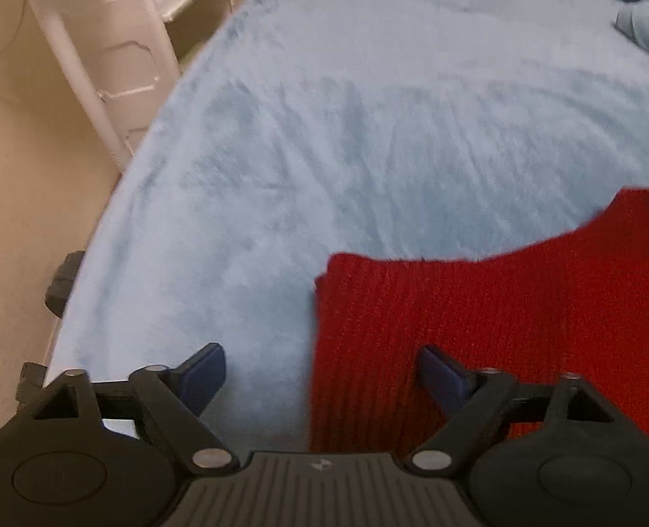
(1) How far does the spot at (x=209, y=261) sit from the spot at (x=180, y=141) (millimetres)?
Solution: 152
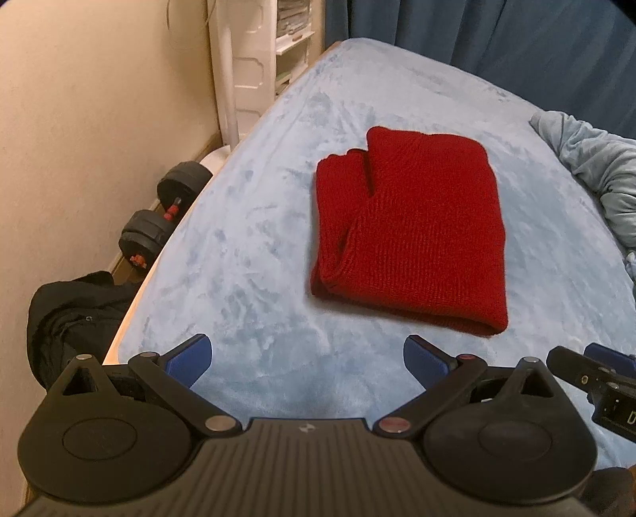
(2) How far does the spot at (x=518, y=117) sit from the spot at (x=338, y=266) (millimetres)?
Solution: 1061
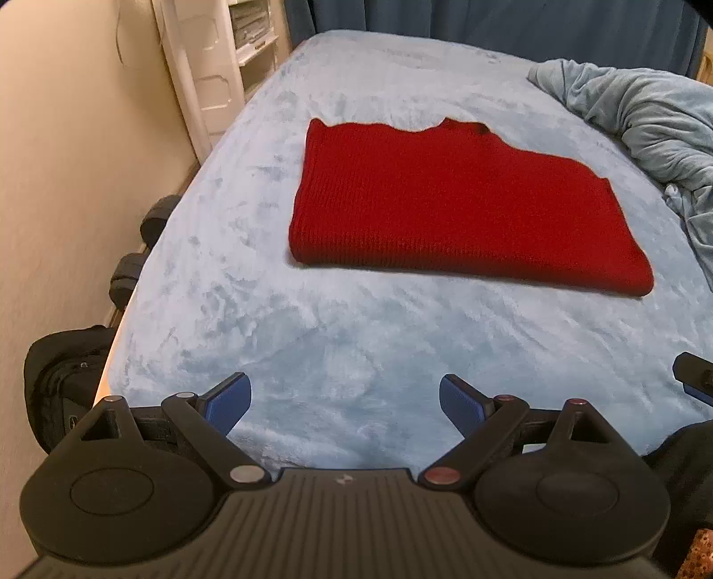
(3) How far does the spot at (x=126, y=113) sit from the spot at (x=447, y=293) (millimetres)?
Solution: 970
